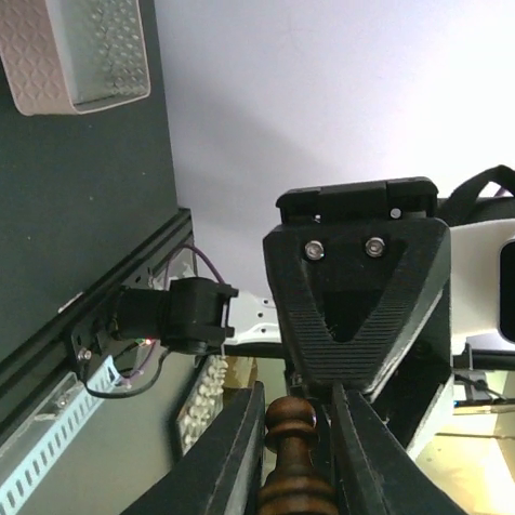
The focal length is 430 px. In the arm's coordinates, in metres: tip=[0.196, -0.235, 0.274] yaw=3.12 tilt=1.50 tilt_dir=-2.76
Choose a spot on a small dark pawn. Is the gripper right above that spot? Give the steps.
Small dark pawn: pixel (295, 492)
Where the gripper would land: (298, 408)
Offset right in the picture ≈ -0.018 m
Offset up in the picture ≈ -0.009 m
Picture right, in the arm's axes = (cos(yaw), sin(yaw)) = (cos(3.12), sin(3.12)) = (-1.000, 0.022)
Picture up, in the arm's axes = (-sin(yaw), cos(yaw)) = (-0.022, -1.000)
Move = offset right * picture right + offset up * picture up = -0.018 * (-1.000, 0.022) + (-0.009) * (-0.022, -1.000) = (0.018, 0.009) m
New position = tip + move = (0.196, -0.235) + (0.018, 0.009) = (0.214, -0.226) m
Length of the move = sqrt(0.018^2 + 0.009^2) = 0.02012 m
Lined up (within 0.02 m)? 0.02012 >= 0.02, so no
